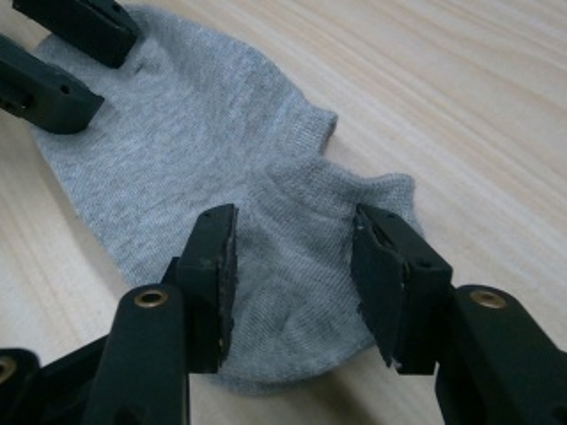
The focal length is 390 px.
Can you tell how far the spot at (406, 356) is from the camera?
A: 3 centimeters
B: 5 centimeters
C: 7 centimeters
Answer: C
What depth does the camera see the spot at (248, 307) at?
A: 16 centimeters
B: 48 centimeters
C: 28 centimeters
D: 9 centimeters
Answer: D
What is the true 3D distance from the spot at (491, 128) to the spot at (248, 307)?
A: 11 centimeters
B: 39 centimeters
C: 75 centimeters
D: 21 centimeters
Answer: A
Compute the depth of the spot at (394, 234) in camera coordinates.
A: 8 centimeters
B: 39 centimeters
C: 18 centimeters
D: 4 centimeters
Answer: A
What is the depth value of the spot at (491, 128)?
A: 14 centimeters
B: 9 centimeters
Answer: A
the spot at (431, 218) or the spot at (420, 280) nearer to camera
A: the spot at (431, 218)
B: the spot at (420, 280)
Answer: B
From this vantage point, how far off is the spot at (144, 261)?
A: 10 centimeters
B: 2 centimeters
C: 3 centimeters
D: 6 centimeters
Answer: A
